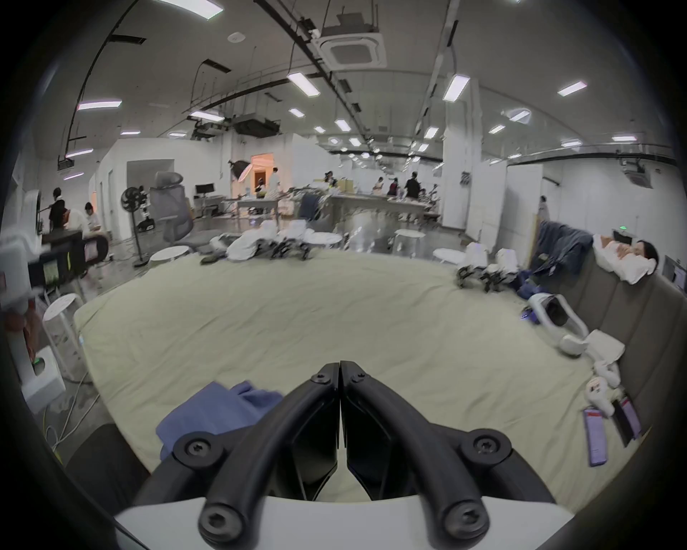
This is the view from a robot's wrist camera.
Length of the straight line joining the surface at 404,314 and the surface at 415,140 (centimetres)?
791 centimetres
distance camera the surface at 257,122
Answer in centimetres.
502 centimetres
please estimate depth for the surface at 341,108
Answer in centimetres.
552 centimetres
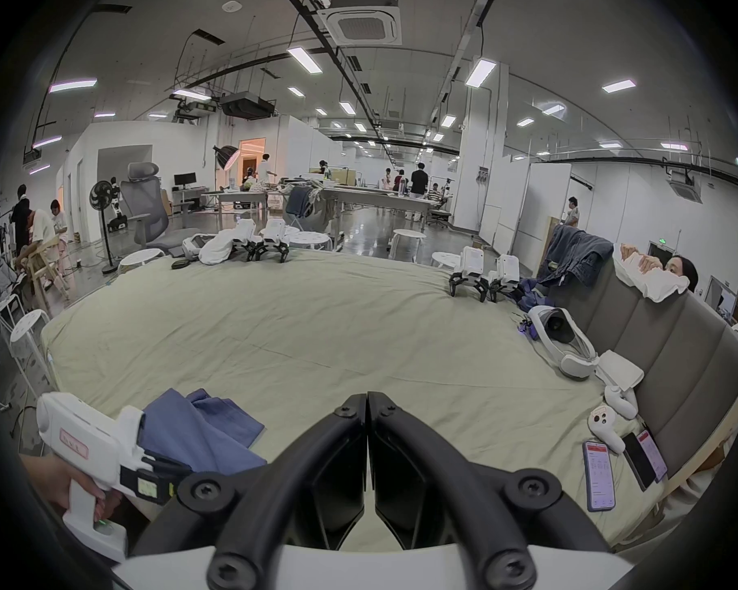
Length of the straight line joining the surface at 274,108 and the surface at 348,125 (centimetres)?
254 centimetres
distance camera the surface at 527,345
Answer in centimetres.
56 centimetres
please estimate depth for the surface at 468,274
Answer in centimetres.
82 centimetres
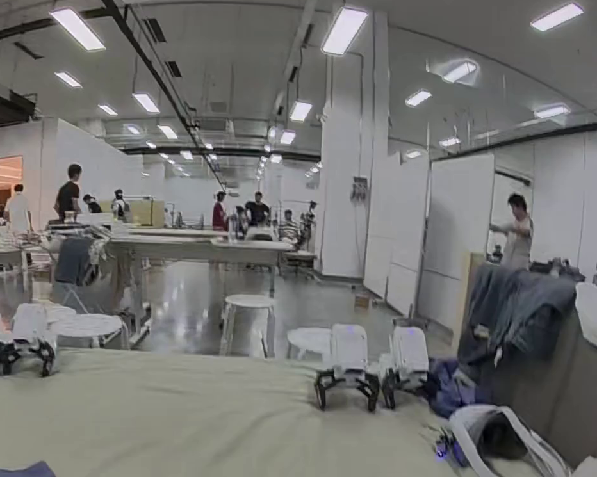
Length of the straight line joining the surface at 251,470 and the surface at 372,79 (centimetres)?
677 centimetres
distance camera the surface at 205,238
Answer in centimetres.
246 centimetres
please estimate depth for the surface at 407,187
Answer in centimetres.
428 centimetres
